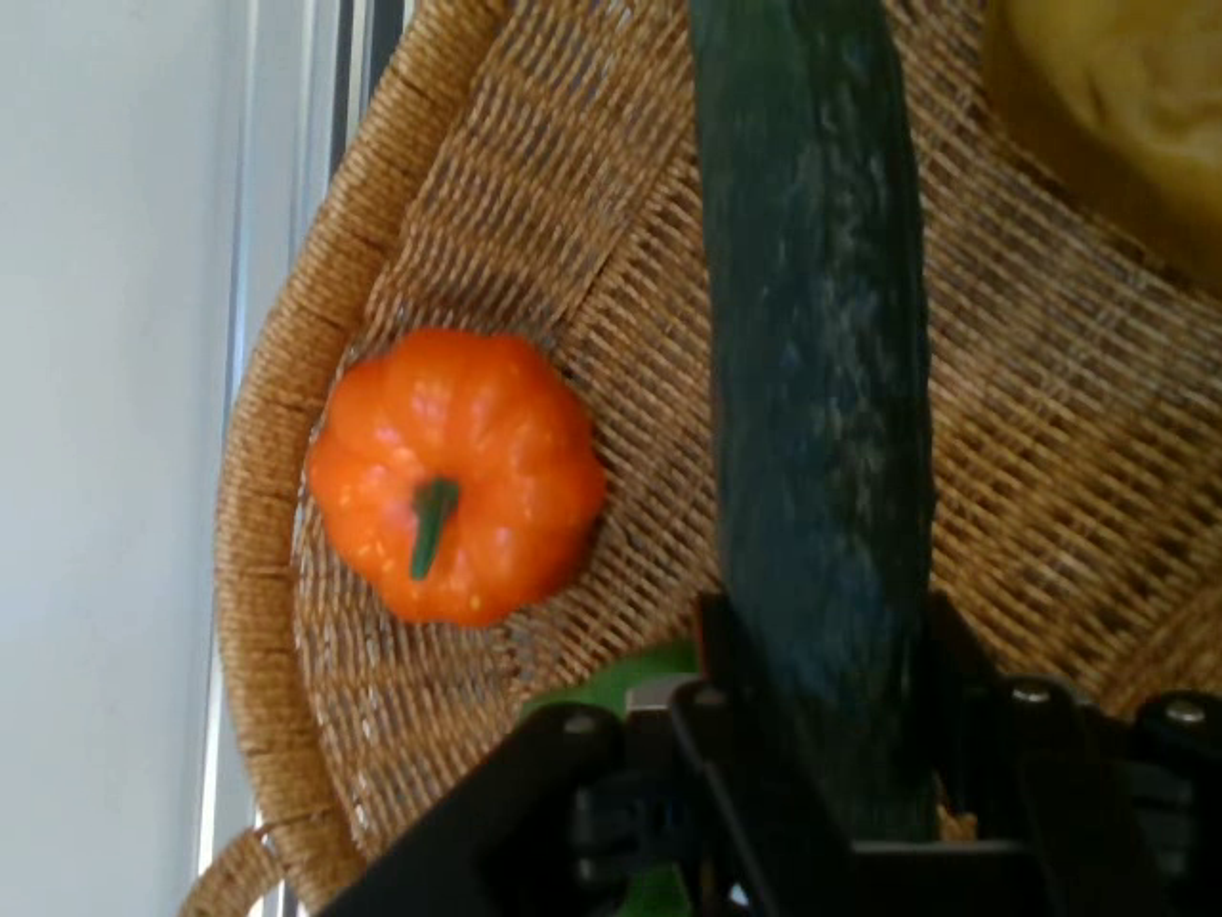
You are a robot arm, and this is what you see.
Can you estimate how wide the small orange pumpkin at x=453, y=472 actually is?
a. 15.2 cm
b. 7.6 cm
b.
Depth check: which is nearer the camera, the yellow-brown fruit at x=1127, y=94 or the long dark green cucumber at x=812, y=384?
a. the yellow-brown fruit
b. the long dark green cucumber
b.
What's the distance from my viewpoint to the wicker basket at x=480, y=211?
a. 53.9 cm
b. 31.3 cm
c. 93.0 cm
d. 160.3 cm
b.
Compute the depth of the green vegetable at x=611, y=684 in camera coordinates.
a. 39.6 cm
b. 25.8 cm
b.
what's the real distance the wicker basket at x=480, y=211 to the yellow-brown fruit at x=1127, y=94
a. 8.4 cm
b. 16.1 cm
b.
